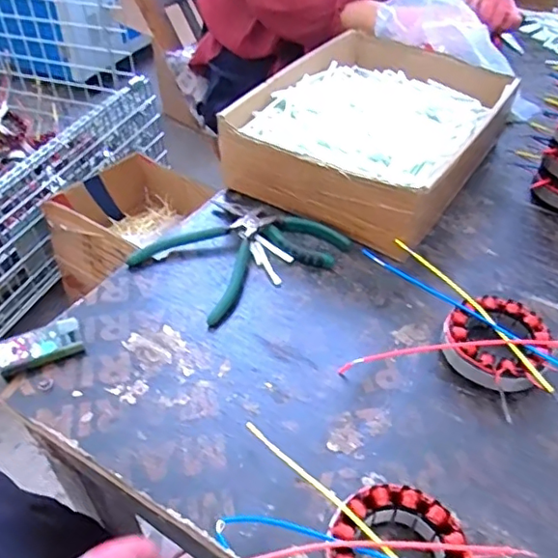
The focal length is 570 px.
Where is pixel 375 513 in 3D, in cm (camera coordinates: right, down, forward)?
(6.3, 15.3, 36.9)

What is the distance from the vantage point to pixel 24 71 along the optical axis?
1.45 metres

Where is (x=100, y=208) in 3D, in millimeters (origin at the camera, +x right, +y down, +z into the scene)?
(-368, -147, 1169)

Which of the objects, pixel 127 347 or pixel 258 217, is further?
pixel 258 217

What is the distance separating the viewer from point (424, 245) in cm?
59.9

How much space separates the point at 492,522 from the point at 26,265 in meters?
0.99

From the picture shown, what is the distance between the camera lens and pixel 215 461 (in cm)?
41.4

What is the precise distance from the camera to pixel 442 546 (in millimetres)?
344

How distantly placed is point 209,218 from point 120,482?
0.998 feet

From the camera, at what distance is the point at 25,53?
4.584 feet

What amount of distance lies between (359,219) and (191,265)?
0.18m

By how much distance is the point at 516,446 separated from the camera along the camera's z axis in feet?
1.40

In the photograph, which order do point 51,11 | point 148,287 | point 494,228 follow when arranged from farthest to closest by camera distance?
point 51,11, point 494,228, point 148,287

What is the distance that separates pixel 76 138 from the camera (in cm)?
116.3

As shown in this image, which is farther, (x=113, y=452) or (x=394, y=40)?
(x=394, y=40)

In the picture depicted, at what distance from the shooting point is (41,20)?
1320 millimetres

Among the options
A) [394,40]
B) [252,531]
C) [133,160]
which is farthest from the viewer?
[133,160]

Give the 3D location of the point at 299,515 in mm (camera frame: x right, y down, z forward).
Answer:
(14, 162, 387)

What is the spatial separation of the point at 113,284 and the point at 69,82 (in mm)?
1063

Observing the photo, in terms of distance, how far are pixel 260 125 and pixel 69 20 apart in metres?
1.05

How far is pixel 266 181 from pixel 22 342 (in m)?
0.29

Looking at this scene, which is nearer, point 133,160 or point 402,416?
point 402,416

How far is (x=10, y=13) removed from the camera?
132.9 cm
